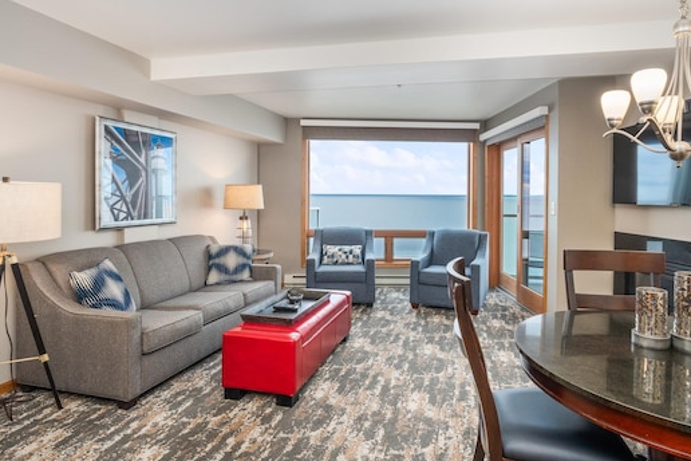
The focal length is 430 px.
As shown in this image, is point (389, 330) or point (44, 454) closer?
point (44, 454)

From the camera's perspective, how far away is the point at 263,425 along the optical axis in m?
2.49

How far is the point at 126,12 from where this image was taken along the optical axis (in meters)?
2.71

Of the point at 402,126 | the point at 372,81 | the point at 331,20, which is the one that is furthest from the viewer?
the point at 402,126

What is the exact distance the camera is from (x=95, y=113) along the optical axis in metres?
3.58

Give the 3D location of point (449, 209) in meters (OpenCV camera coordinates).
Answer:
(1.63, -0.33, 6.54)

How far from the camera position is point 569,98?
3867mm

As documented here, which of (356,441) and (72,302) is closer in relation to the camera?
(356,441)

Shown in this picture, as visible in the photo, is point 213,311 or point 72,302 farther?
point 213,311

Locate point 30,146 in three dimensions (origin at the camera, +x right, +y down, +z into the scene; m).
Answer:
(-2.16, -0.58, 3.10)

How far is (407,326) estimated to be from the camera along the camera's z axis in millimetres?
4320

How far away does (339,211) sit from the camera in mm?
6947

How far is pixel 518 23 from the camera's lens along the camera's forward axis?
264 centimetres

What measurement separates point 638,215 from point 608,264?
1911 millimetres

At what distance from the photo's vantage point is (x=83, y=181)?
3.51m

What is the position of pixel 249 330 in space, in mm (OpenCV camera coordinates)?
(-619, 652, 2868)

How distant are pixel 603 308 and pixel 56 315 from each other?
10.6 ft

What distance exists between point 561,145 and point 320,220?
154 inches

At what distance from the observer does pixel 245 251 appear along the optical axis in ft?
14.8

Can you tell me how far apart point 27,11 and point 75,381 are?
7.45 ft

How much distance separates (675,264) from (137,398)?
154 inches

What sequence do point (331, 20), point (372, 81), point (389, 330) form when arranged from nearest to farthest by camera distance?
point (331, 20) → point (372, 81) → point (389, 330)

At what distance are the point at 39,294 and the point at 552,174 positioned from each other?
14.1ft
